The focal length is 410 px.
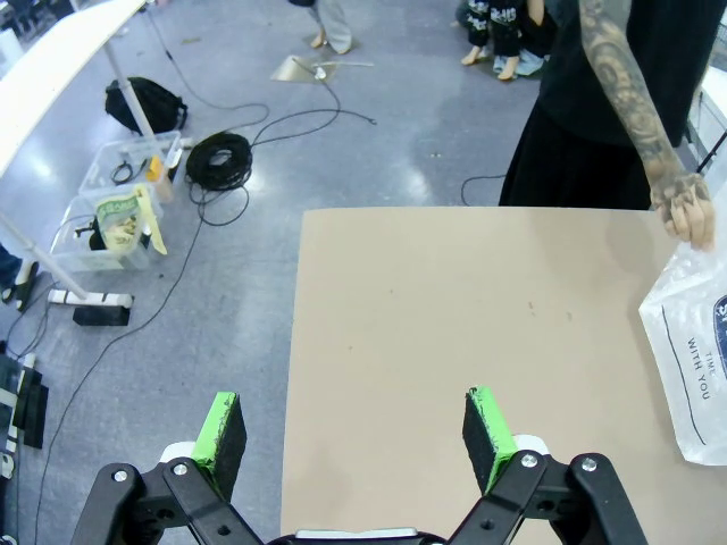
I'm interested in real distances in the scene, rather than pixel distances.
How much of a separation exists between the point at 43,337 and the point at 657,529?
240.7 cm

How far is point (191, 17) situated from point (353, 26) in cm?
171.1

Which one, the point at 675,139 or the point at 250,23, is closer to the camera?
the point at 675,139

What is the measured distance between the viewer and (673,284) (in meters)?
0.422

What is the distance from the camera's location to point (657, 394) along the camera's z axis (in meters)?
0.449

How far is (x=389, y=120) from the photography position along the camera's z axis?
210.1cm

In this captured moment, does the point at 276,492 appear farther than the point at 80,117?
No

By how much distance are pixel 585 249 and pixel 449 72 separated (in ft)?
7.078

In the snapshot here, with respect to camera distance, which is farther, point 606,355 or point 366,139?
point 366,139

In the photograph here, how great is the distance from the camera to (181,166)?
2.072 m

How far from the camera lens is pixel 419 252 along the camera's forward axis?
0.582m

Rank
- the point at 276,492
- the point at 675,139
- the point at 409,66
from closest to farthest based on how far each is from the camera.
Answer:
the point at 675,139
the point at 276,492
the point at 409,66

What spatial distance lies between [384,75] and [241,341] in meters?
1.790

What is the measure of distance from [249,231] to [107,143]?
1.277 metres

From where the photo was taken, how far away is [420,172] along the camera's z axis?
1903mm

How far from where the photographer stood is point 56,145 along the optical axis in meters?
2.401

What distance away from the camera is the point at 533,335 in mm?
510

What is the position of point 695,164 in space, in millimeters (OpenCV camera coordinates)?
(2202, -755, 2008)

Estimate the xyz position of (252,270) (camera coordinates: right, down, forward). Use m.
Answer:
(-0.472, -0.031, 1.717)

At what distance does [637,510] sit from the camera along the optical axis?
0.377m

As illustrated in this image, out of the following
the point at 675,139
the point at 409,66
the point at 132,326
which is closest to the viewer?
the point at 675,139

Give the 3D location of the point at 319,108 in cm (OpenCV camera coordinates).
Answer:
(-24.7, -96.5, 219.8)

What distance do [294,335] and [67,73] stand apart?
1551 millimetres
